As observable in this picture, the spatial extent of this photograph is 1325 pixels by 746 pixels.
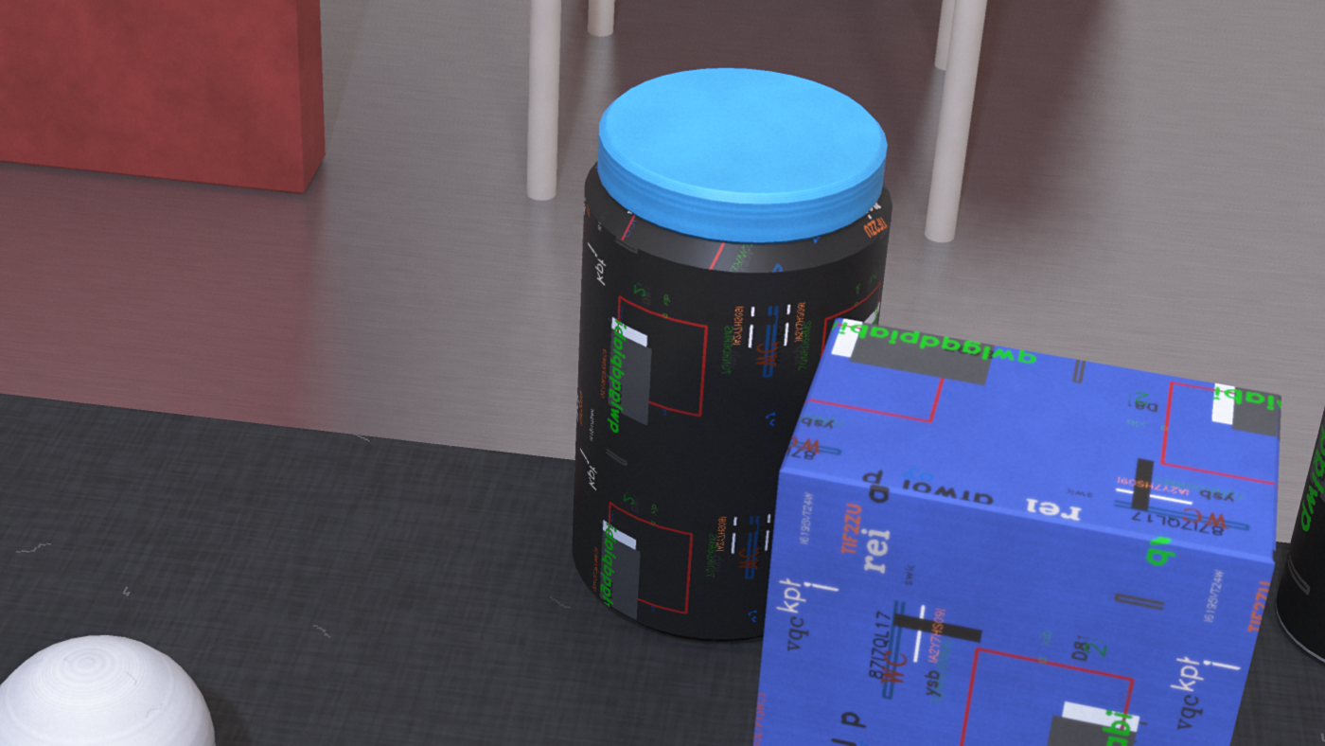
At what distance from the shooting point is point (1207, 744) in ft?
1.440

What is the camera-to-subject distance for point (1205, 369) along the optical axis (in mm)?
1939

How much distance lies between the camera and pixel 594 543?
640mm

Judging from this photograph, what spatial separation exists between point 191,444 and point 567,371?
117.8 cm

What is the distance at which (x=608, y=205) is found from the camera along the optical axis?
58.8cm

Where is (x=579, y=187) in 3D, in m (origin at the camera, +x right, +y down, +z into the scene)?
(-0.080, -0.178, 2.158)

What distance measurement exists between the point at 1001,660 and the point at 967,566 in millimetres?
23

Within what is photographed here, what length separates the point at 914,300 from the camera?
2013 millimetres

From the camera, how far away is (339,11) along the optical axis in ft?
8.106

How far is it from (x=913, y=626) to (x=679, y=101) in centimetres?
20.8

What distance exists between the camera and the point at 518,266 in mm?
2028

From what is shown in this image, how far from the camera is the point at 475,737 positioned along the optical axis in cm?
60.4

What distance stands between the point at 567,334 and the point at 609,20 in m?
0.619

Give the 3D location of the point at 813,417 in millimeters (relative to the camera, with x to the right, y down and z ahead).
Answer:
(30, 9, 445)

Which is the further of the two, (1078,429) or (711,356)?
(711,356)

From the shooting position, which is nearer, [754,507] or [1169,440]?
[1169,440]
